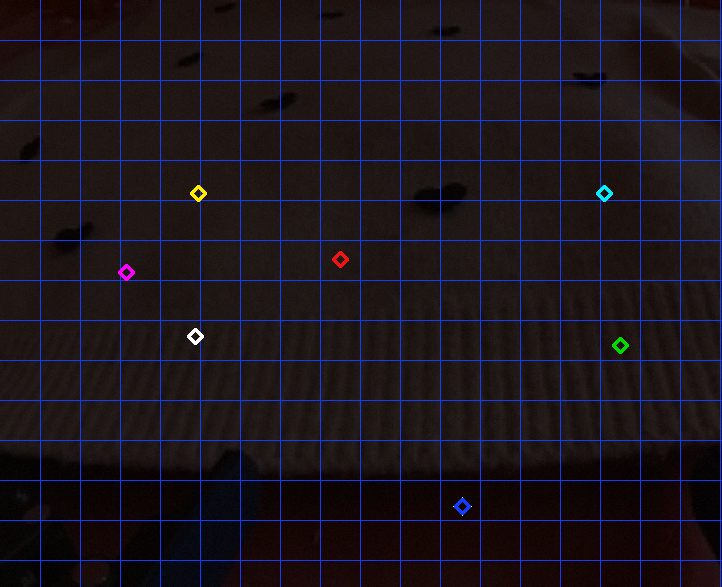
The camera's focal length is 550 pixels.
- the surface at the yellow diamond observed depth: 229 millimeters.
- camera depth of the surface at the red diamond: 187 millimeters.
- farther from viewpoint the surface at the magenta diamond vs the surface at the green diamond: The surface at the magenta diamond.
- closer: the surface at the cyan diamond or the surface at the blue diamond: The surface at the blue diamond.
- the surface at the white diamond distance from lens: 171 millimeters.
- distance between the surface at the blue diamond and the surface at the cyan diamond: 127 millimeters.
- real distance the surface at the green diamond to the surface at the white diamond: 130 millimeters.
